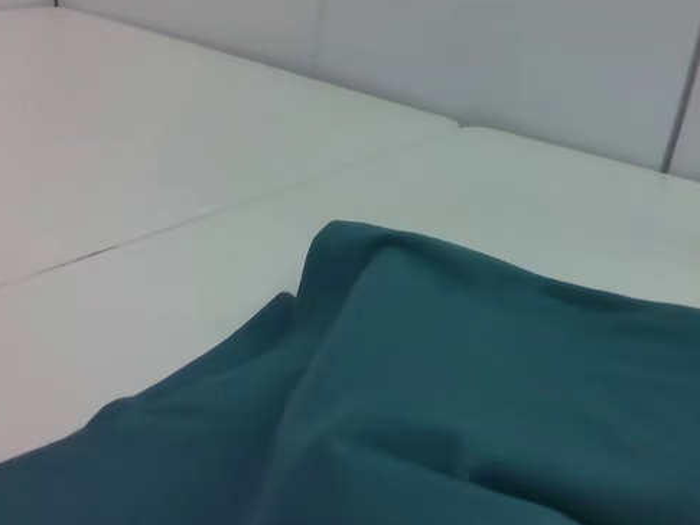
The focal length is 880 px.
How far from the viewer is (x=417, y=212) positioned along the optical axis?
0.617 meters

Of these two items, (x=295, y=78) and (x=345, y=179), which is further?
(x=295, y=78)

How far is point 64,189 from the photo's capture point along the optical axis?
1.903 ft

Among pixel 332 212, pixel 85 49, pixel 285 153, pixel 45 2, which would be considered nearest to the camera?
pixel 332 212

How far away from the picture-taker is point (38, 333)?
413mm

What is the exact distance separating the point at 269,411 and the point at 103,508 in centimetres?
8.2

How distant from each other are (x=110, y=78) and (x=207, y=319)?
1.583 feet

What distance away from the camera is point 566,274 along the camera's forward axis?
1.783 feet

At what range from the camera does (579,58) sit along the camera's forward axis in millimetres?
795

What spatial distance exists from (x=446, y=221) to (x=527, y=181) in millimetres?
134

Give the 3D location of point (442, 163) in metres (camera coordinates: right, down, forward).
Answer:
(0.077, -0.082, 0.731)

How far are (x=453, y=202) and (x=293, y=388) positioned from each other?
0.305 metres

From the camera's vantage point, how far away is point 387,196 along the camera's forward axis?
64.2 cm

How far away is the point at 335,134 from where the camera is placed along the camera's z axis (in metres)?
0.772

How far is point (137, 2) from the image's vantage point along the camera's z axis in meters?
1.061

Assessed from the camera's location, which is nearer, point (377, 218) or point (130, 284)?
point (130, 284)

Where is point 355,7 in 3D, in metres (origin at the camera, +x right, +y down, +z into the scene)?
(0.006, -0.261, 0.907)
